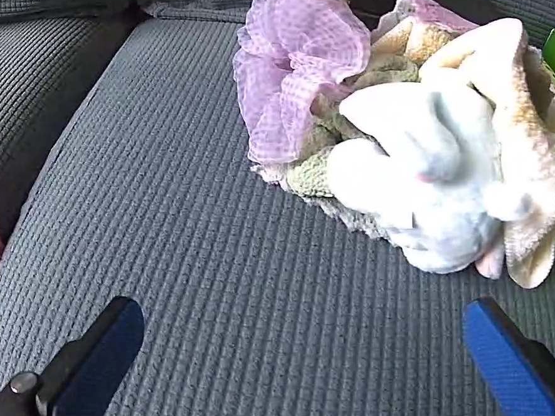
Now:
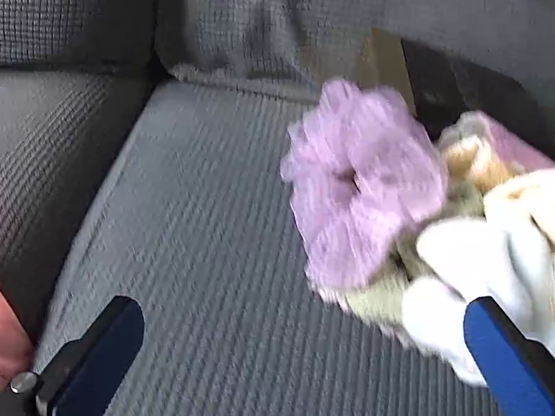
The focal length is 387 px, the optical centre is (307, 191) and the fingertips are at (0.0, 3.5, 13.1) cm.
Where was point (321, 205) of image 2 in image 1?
[259, 90]
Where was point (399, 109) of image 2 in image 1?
out of view
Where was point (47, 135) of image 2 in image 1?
[30, 69]
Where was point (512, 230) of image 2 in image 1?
[444, 90]
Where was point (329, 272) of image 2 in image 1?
[265, 148]
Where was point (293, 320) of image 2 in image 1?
[237, 202]
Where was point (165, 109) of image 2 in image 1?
[140, 41]
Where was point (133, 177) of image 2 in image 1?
[103, 95]
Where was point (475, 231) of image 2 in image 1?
[402, 91]
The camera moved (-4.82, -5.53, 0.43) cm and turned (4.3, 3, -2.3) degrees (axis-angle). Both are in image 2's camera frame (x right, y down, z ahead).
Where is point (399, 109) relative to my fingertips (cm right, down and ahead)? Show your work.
Match in image 1: out of view, so can't triangulate
Depth by eye ≈ 20.4 cm
Right of the camera ≈ 5.0 cm
Down from the camera ≈ -4.5 cm
Offset = (right, down, depth) - fingertips = (5.0, -4.5, 20.4) - (0.0, 3.5, 13.1) = (5.0, -8.0, 7.3) cm
Between the fingers? no
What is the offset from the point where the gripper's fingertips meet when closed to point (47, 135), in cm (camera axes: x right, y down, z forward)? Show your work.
Match in image 1: (30, 69)
Lens distortion: too large to triangulate
Depth by eye ≈ 26.2 cm
Right of the camera ≈ -21.3 cm
Down from the camera ≈ -4.6 cm
Offset = (right, down, depth) - fingertips = (-21.3, -4.6, 26.2) - (0.0, 3.5, 13.1) = (-21.3, -8.1, 13.1) cm
Between the fingers? no
